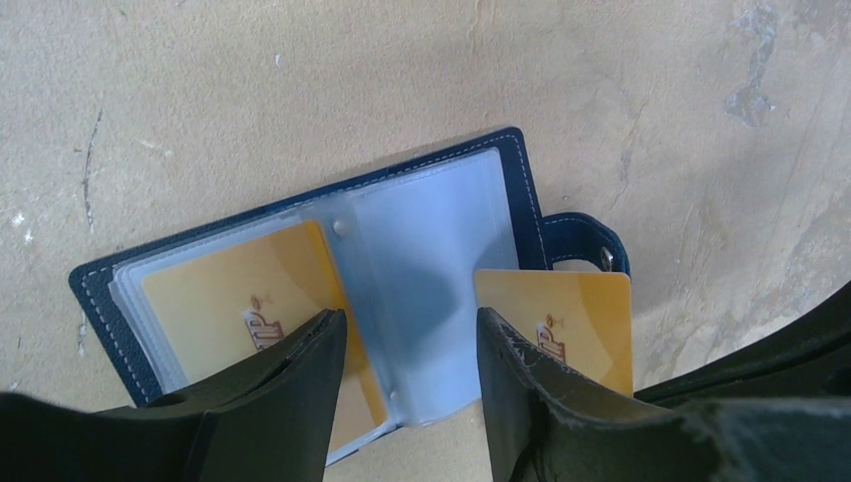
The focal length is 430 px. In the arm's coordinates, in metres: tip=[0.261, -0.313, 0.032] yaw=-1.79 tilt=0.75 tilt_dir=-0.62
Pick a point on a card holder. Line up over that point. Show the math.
Card holder: pixel (436, 218)
Where the gripper would land: (399, 308)
Error right in the picture ≈ 0.014 m
Error up in the picture ≈ 0.033 m
Picture right, in the arm's axes = (cos(yaw), sin(yaw)) = (cos(-1.79), sin(-1.79)) = (-0.217, -0.976)
Picture up, in the arm's axes = (-sin(yaw), cos(yaw)) = (0.976, -0.217)
Move = error right × picture right + error up × picture up = 0.014 × (-0.217, -0.976) + 0.033 × (0.976, -0.217) = (0.029, -0.021) m
Goal = tip + move = (0.261, -0.313) + (0.029, -0.021) = (0.290, -0.334) m
Distance to move = √(0.029² + (-0.021)²) = 0.036 m
Lined up already (within 0.02 m)? 0.036 ≥ 0.02, so no
